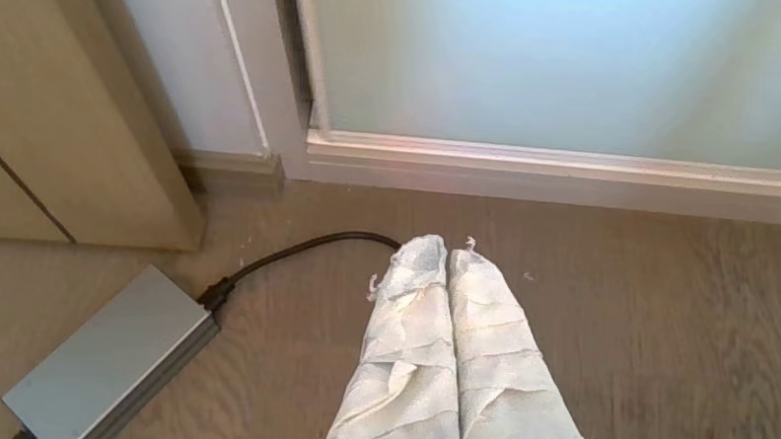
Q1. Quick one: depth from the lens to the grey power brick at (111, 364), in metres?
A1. 0.704 metres

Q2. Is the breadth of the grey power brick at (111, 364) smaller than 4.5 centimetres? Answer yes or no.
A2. no

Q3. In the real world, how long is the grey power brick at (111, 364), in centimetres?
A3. 21.9 centimetres

